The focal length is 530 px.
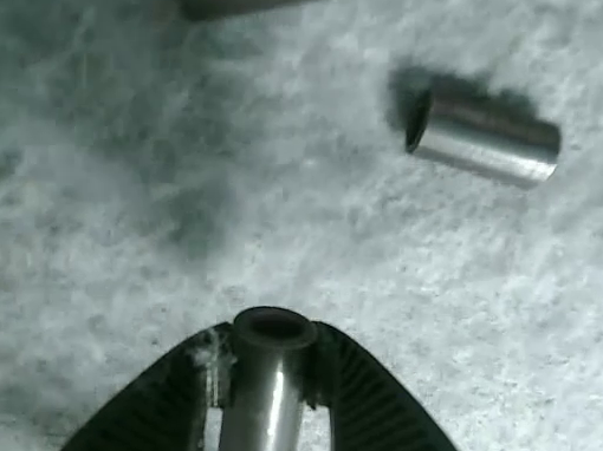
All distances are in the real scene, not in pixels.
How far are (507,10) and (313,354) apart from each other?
98 millimetres

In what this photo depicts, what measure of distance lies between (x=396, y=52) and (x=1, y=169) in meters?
0.12

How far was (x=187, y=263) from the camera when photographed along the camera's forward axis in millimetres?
169

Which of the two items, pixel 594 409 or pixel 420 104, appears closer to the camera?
pixel 420 104

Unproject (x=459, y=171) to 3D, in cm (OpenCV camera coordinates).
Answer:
(4.5, -1.5, 15.4)

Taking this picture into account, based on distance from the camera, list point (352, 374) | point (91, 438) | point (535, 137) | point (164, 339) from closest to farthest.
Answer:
1. point (91, 438)
2. point (352, 374)
3. point (535, 137)
4. point (164, 339)

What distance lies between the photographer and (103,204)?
0.16m

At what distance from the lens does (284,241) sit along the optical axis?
0.17 m

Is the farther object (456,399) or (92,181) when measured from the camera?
(456,399)

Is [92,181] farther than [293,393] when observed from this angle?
Yes

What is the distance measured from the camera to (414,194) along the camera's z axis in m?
0.16

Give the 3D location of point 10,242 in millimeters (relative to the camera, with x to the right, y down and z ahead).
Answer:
(-91, 5, 166)

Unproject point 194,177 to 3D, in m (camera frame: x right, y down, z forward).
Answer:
(-0.031, -0.014, 0.156)

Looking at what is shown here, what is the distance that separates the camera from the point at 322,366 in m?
0.12

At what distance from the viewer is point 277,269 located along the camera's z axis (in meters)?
0.17

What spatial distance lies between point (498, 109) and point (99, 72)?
0.10 meters

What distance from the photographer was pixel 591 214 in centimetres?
15.9

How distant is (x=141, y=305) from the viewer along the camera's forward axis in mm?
176

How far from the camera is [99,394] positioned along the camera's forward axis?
193 mm

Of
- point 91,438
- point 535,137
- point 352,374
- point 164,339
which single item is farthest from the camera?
point 164,339

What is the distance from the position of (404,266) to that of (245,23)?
0.09 meters

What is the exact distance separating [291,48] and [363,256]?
66mm

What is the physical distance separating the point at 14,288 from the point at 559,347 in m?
0.18
